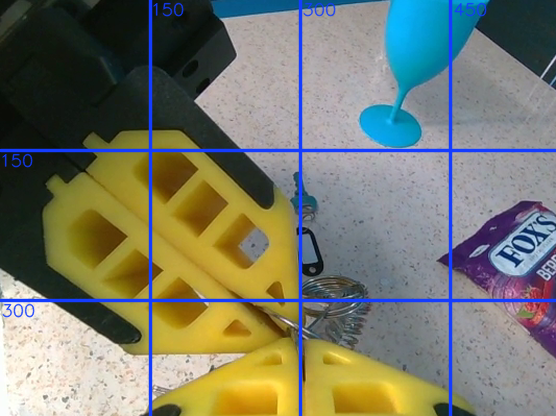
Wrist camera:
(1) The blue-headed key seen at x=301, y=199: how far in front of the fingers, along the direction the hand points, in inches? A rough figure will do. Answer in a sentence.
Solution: The forward offset of the blue-headed key seen at x=301, y=199 from the gripper's fingertips along the tool axis is 11 inches.
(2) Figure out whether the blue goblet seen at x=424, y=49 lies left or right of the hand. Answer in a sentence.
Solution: With the gripper as reference, the blue goblet seen at x=424, y=49 sits to the right.
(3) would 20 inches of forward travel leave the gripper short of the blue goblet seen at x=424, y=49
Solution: no
